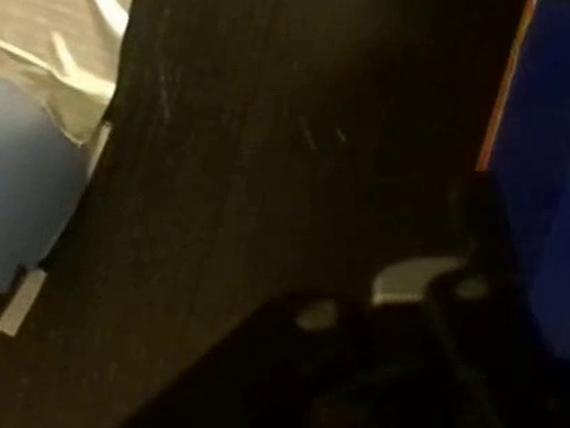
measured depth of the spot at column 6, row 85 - 0.27 m
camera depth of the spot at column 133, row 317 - 0.31 m
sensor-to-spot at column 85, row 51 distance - 0.29 m
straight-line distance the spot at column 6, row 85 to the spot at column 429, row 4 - 0.11 m
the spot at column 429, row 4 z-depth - 0.27 m
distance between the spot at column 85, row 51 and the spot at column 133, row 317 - 0.08 m
